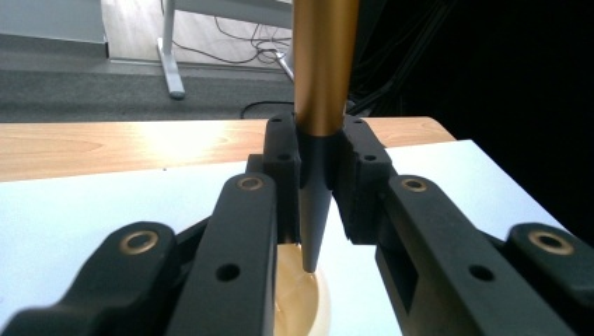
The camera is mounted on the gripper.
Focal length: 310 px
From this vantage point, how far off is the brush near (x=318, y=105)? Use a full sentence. The distance from the camera to the brush near (x=318, y=105) comes out to 0.3ft.
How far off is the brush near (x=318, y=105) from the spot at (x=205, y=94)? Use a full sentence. The real-world distance between the spot at (x=205, y=94) and the brush near (x=318, y=105) is approximately 5.1ft.
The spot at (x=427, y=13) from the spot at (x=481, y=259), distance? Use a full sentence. As the crow flies, the spot at (x=427, y=13) to the spot at (x=481, y=259) is 5.4ft.
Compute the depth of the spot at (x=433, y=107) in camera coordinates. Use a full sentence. The camera depth at the spot at (x=433, y=107) is 4.7ft.
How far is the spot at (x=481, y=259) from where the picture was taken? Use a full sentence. The spot at (x=481, y=259) appears at a camera distance of 0.2ft.
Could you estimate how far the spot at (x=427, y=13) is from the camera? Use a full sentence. The camera depth at the spot at (x=427, y=13) is 4.6ft.
